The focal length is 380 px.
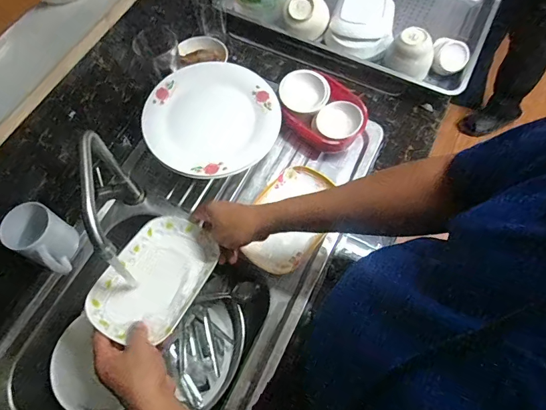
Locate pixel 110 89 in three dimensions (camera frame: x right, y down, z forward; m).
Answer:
(-0.298, -0.212, 0.687)

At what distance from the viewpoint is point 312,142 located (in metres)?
0.772

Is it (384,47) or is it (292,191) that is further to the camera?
(384,47)

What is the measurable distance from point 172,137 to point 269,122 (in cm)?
17.6

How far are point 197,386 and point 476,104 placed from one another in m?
1.670

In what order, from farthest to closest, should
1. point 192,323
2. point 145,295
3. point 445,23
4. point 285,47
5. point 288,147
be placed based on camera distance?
1. point 445,23
2. point 285,47
3. point 288,147
4. point 192,323
5. point 145,295

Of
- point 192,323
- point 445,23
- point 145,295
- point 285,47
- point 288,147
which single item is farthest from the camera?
point 445,23

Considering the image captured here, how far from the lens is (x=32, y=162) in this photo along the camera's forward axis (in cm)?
59.8

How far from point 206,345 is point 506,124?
1.688 m

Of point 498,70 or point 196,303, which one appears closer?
point 196,303

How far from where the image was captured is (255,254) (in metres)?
0.673

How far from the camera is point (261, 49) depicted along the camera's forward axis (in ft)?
2.862

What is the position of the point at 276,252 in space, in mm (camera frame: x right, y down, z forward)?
(4, 86, 692)

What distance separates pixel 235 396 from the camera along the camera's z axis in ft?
1.950

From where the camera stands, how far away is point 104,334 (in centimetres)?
51.2

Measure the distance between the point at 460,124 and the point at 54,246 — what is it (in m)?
1.689

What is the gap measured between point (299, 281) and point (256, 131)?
27.5 centimetres

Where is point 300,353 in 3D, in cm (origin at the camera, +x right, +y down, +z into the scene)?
(4.0, 22.2, 58.3)

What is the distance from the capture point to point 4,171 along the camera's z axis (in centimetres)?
56.6

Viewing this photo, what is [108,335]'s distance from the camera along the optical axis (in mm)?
513

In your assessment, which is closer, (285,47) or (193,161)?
(193,161)

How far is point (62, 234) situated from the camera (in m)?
0.642

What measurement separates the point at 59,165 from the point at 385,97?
0.659m
